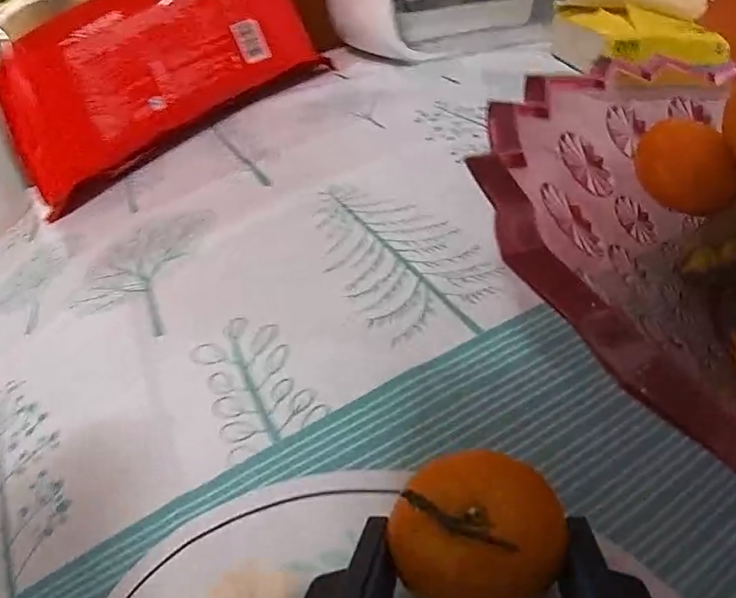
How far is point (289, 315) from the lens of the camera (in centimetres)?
21.4

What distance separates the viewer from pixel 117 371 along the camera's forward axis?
21.3 centimetres

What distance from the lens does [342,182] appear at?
294mm

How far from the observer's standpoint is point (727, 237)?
0.480ft

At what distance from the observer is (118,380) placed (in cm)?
20.9

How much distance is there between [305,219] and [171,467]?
5.76 inches

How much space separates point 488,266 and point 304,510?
0.124 meters

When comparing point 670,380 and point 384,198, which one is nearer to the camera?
point 670,380

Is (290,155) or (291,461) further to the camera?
(290,155)

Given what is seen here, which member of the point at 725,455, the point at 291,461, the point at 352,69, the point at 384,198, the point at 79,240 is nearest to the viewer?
the point at 725,455

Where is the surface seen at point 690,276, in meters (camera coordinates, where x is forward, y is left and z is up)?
(0.163, -0.117, 0.013)

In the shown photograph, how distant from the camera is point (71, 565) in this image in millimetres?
145

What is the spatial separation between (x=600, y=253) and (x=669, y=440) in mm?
64

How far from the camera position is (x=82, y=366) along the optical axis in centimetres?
22.3

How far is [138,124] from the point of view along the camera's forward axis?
383 mm

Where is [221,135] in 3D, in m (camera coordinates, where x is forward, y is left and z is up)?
(0.412, 0.127, 0.141)

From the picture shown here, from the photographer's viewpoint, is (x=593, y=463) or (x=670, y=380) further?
(x=593, y=463)

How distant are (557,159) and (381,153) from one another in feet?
0.528

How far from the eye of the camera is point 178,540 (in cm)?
14.5

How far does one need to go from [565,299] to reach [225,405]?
5.27 inches

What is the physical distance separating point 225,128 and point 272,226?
20.2cm

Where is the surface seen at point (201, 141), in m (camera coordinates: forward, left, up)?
(0.415, 0.146, 0.138)

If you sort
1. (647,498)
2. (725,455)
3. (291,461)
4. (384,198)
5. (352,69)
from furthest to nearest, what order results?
(352,69) > (384,198) > (291,461) > (647,498) > (725,455)
